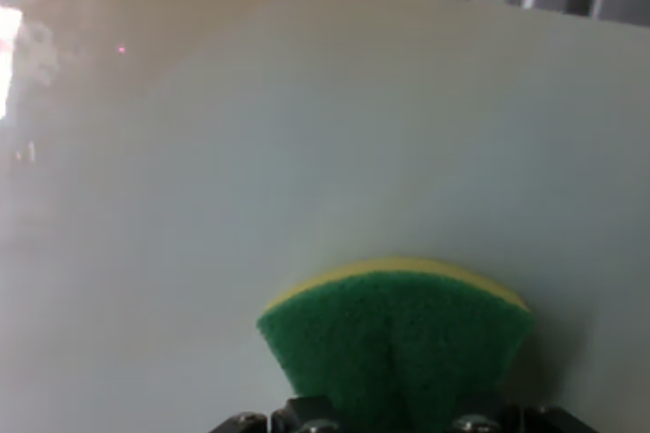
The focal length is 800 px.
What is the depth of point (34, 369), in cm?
26.5
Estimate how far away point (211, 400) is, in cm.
26.6
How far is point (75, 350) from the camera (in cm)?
26.5
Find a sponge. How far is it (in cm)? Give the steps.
Pixel: (394, 335)
Edge pixels: (267, 342), (516, 348)
Span in pixels = √((516 - 267)² + (348 - 342)²) = 249 px
Real span ≈ 5.7 cm
Depth = focal length · real span / span in pixels = 800 · 5.7 / 249 = 18.3 cm
